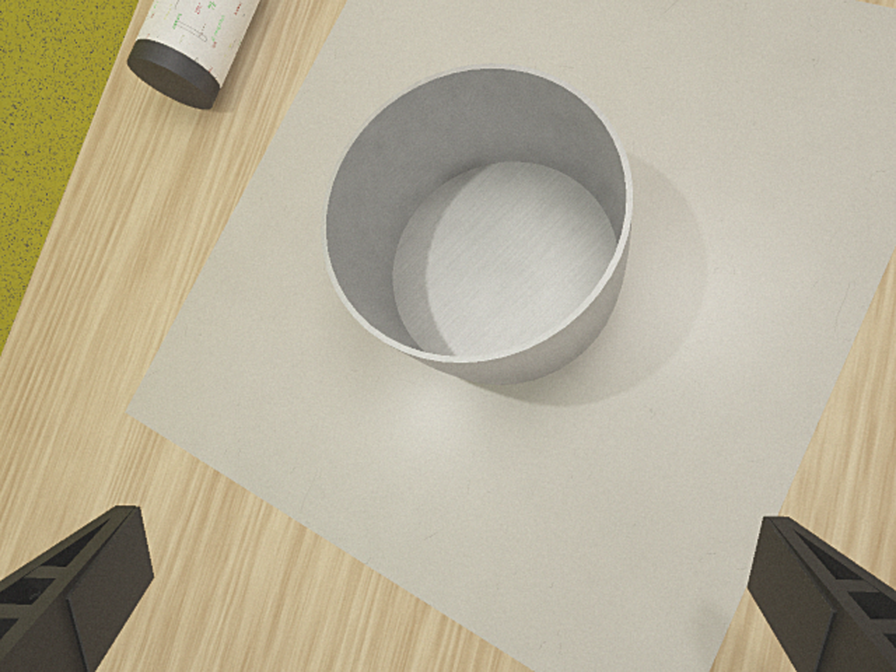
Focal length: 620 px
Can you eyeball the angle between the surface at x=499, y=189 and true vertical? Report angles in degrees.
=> 90°.
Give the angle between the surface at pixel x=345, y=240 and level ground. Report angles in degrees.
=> 89°.
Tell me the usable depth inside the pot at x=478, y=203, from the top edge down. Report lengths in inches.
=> 3.6 inches.
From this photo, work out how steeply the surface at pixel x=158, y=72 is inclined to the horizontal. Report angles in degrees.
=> 90°.
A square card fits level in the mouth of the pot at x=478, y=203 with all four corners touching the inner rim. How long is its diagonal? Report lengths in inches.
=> 5.8 inches.
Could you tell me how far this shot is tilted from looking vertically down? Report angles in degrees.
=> 19°.
